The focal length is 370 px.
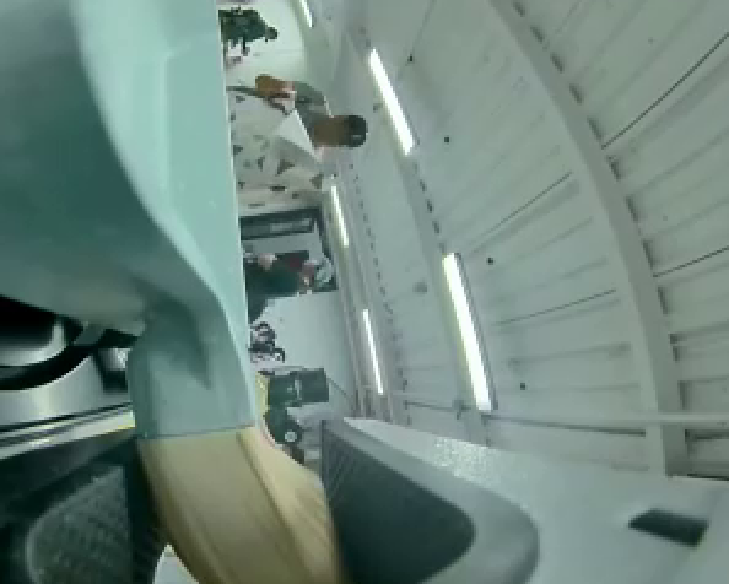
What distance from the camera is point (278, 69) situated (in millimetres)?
3904

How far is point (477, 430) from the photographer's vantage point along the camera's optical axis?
3.341 metres

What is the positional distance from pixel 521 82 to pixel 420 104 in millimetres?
1294

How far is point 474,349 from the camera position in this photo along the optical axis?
2840 millimetres

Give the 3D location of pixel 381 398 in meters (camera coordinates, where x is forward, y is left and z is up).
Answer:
(4.802, -0.245, -1.344)

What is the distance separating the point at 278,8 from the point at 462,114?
3.021 metres

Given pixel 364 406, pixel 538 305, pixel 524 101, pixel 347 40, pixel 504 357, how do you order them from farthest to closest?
pixel 364 406, pixel 347 40, pixel 504 357, pixel 538 305, pixel 524 101

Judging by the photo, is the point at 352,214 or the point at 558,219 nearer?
the point at 558,219

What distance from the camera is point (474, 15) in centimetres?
236.4

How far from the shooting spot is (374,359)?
479.7cm

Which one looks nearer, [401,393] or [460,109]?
[460,109]

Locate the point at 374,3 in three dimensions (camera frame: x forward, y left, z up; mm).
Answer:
(3462, -305, 3089)

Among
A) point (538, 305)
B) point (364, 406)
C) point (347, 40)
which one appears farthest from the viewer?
point (364, 406)

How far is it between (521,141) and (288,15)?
3.519m

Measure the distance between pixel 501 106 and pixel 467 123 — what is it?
0.422 m

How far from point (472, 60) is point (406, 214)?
5.921ft

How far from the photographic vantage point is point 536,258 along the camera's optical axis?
2590mm

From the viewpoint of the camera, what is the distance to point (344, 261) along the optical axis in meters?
4.754

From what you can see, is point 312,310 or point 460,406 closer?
point 460,406

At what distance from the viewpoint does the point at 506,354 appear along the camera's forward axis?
3035 mm

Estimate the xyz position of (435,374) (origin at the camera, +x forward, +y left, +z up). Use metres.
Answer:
(4.137, -0.773, -0.875)

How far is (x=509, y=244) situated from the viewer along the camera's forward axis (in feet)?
9.215

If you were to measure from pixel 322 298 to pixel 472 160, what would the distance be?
242.9 centimetres
